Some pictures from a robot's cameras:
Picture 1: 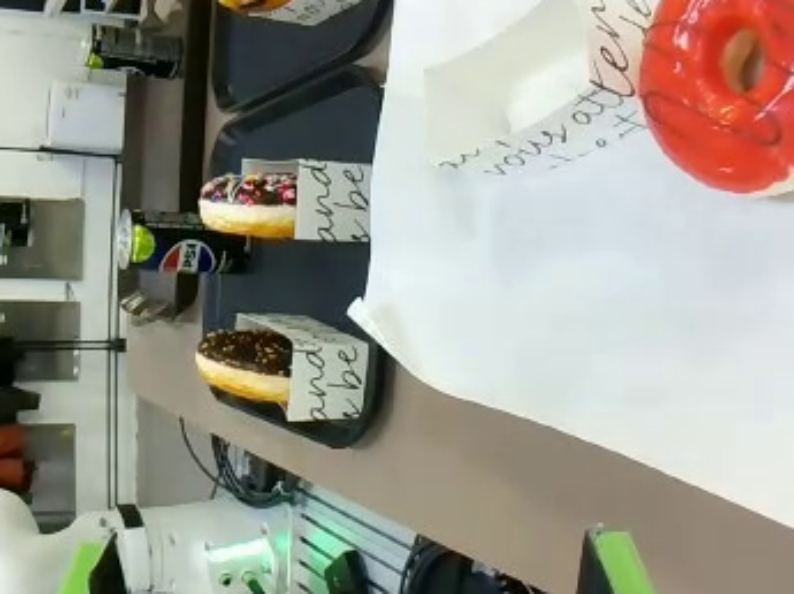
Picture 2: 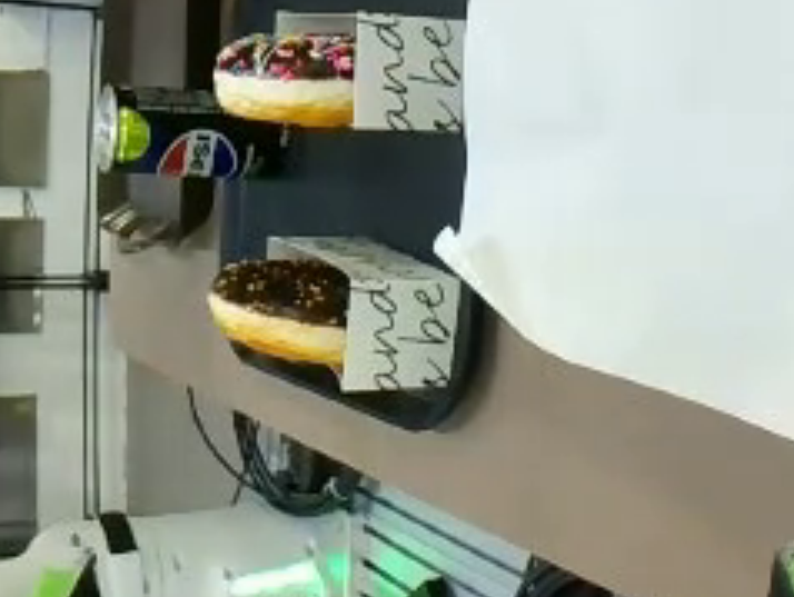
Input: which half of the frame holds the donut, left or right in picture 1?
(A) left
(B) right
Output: (B) right
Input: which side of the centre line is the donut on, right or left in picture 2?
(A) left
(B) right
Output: (A) left
